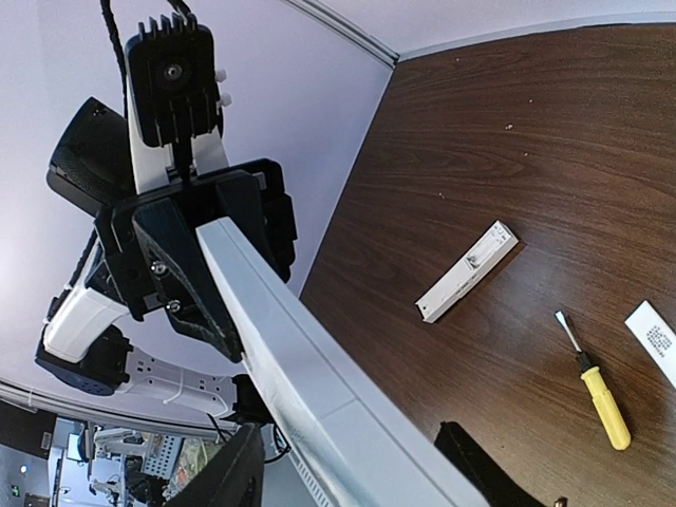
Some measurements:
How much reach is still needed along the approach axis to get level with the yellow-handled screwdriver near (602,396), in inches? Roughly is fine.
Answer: about 4 in
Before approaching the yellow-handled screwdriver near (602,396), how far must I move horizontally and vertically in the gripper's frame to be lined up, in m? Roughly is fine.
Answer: 0.23 m right / 0.13 m down
